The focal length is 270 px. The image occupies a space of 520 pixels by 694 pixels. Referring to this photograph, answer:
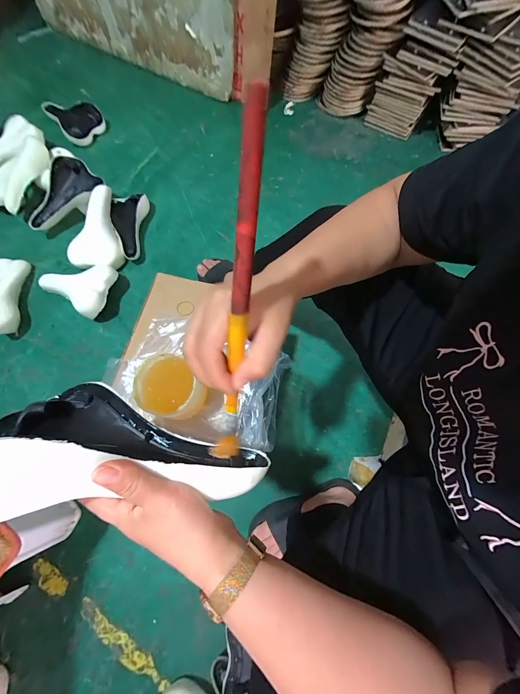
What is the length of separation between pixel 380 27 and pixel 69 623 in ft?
5.949

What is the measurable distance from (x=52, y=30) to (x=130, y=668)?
2.076 metres

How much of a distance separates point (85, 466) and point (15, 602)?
0.703 metres

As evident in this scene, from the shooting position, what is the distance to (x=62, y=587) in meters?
0.582

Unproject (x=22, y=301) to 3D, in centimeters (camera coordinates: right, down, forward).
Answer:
(-73.0, -14.0, 82.4)

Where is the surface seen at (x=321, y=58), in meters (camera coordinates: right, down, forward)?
(0.229, -1.076, 1.001)

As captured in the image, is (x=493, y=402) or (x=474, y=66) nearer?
(x=493, y=402)

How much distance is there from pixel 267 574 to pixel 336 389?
1.831 feet

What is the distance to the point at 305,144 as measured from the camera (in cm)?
104.2

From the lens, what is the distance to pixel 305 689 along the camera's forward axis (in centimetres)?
17.7

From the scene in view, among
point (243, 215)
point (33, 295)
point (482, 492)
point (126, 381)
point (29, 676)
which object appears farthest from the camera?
point (33, 295)

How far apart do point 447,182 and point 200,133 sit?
1.150m

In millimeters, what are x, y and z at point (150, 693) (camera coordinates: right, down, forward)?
(-216, 686, 531)

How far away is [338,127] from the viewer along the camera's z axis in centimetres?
106.4

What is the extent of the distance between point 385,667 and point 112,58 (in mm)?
1805

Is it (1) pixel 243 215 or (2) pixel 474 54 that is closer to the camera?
(1) pixel 243 215

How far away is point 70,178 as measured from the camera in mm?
834

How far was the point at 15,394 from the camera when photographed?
711mm

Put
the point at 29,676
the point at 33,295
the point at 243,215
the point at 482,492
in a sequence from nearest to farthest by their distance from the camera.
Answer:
the point at 243,215 → the point at 482,492 → the point at 29,676 → the point at 33,295

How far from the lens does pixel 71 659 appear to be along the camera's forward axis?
0.545 metres

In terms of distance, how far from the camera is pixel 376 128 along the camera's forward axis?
1.061 m

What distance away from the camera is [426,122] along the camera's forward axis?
3.481 feet

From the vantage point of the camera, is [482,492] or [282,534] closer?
[482,492]
